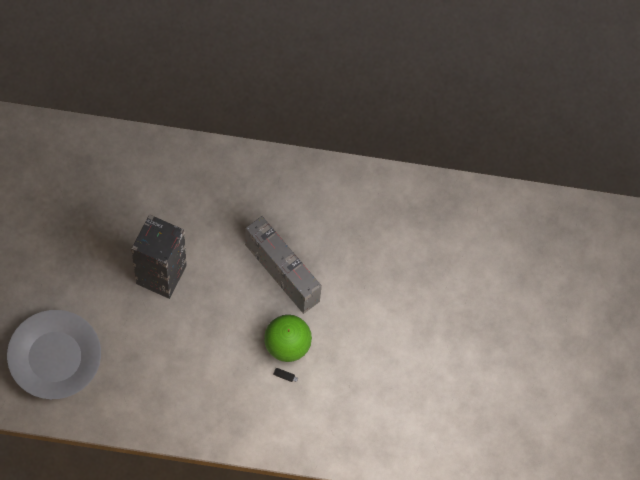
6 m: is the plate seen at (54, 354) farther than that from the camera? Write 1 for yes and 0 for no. 0
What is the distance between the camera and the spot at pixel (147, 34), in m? 4.46 m
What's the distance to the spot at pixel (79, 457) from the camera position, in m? 4.13 m
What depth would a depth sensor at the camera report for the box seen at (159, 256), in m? 3.43 m
